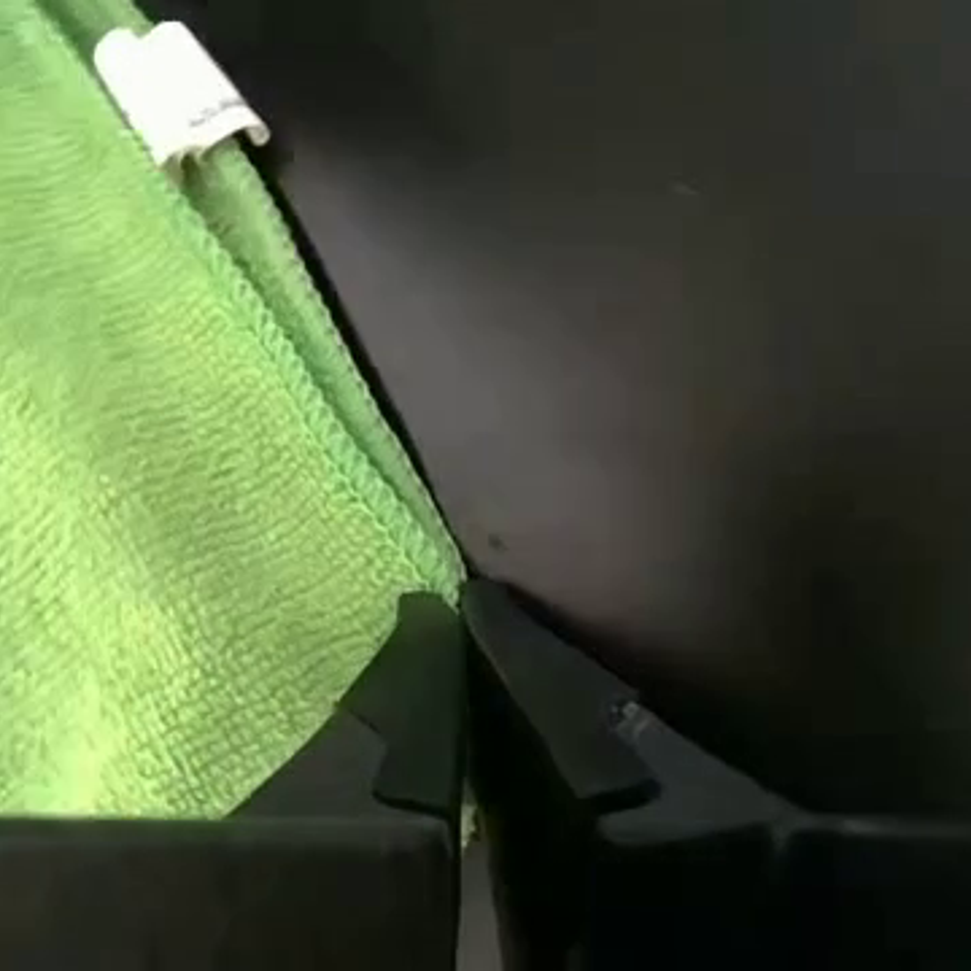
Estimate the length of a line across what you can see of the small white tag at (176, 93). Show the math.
Real span ≈ 1.4 cm
Edge pixels: (131, 126), (217, 66)
Apparent span = √((217 − 131)² + (126 − 66)²) = 105 px
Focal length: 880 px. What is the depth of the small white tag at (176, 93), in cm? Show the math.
Distance from the camera = focal length × real span / apparent span = 880 × 1.4 / 105 = 11.7 cm
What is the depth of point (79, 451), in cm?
11.1
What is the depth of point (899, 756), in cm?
8.8
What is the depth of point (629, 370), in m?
0.10
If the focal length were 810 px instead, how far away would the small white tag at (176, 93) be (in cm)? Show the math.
Distance from the camera = focal length × real span / apparent span = 810 × 1.4 / 105 = 10.8 cm
